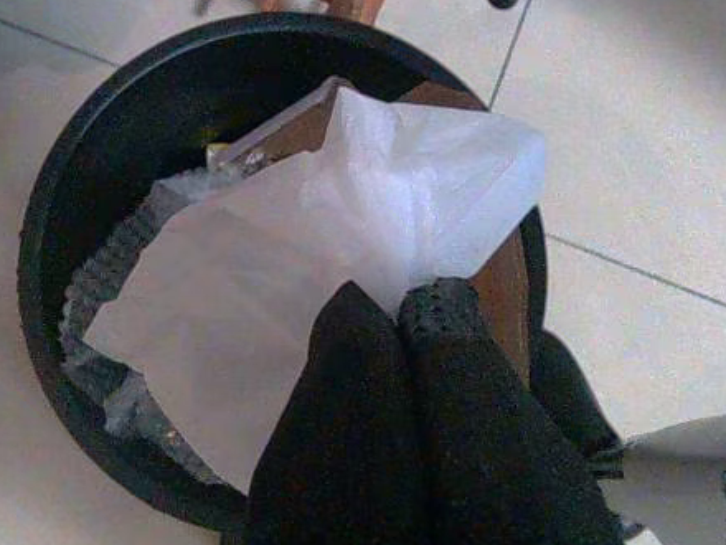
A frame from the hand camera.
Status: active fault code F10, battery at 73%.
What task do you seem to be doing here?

I seem to be putting a thin white sheet or bag into a bin.

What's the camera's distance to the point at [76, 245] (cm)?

34.2

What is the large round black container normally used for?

Holding rubbish

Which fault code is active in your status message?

The active fault code is F10.

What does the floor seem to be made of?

Pale tiles

